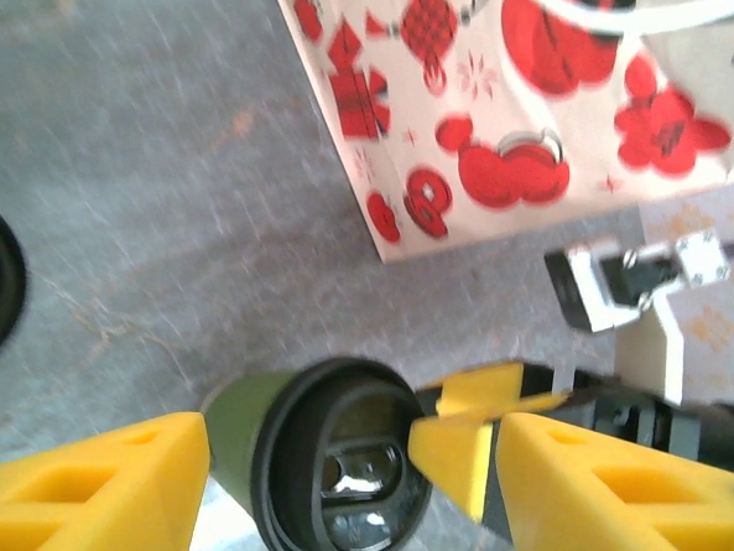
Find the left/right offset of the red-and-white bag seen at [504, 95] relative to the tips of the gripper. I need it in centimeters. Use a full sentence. The horizontal offset in the image from the tool tip to the red-and-white bag seen at [504, 95] is 7.3 cm right.
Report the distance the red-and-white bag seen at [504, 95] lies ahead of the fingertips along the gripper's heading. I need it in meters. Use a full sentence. In the gripper's forward direction, the gap from the tips to the red-and-white bag seen at [504, 95] measures 0.178 m.
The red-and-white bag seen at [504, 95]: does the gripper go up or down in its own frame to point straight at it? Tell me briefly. The gripper should go up.
